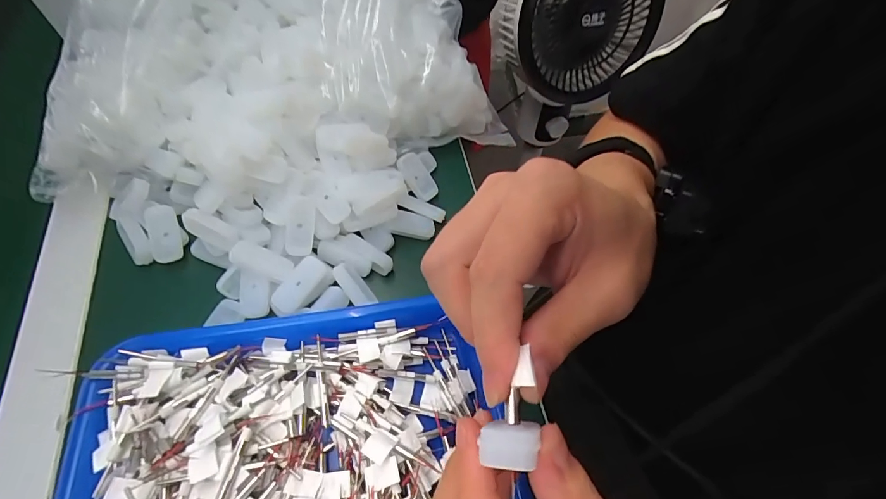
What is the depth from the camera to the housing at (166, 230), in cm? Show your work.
Edges: (157, 203), (172, 262)
Real size across the view ≈ 4.5 cm
Apparent size = sqrt((172 - 157)^2 + (262 - 203)^2) = 61 px
Focal length ≈ 410 px
Depth = focal length * real size / apparent size = 410 * 4.5 / 61 = 30.2 cm
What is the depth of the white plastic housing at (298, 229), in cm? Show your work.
Edges: (303, 196), (297, 256)
Real size across the view ≈ 4.4 cm
Apparent size = sqrt((303 - 297)^2 + (256 - 196)^2) = 60 px
Depth = focal length * real size / apparent size = 410 * 4.4 / 60 = 30.1 cm
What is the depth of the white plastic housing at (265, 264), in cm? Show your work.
Edges: (231, 249), (291, 273)
Real size across the view ≈ 4.6 cm
Apparent size = sqrt((291 - 231)^2 + (273 - 249)^2) = 65 px
Depth = focal length * real size / apparent size = 410 * 4.6 / 65 = 29.0 cm
